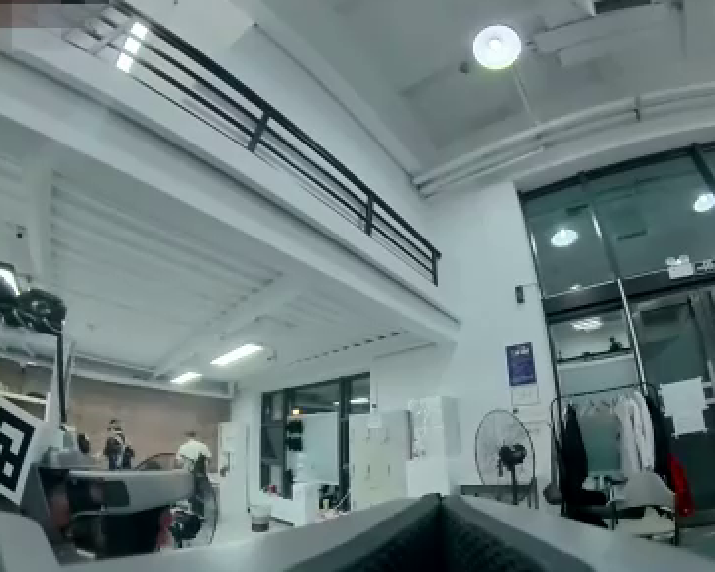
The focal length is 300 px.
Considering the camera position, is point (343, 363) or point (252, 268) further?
point (343, 363)

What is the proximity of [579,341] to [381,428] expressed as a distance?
2.576m

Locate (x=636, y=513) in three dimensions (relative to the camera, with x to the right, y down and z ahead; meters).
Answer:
(2.423, 2.003, 1.406)

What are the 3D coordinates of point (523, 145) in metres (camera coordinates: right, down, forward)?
(2.131, -2.033, 3.604)

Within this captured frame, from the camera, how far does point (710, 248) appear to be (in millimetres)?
2001

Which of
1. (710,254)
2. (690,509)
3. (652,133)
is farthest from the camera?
(652,133)

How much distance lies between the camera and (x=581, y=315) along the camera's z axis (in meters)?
2.816

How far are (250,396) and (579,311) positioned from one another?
6.521 metres

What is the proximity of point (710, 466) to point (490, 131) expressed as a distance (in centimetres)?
547.2

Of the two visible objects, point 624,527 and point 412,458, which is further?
point 412,458

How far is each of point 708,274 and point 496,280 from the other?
8.319 ft

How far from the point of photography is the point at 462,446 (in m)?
2.888

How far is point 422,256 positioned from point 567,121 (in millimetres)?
2631

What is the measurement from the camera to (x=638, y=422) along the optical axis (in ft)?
5.262

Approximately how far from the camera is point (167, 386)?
18.159 feet

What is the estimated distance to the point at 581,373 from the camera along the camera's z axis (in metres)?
2.573

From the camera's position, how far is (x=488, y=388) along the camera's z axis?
295.6 centimetres

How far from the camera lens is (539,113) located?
386.4 centimetres

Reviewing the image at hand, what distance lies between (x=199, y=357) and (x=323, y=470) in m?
2.704

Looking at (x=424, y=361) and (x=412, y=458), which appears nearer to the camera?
(x=412, y=458)

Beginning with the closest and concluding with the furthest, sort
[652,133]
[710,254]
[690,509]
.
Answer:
[690,509], [710,254], [652,133]

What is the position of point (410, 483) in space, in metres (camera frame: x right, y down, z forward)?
(0.473, 2.064, 2.671)

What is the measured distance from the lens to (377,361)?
420.7cm
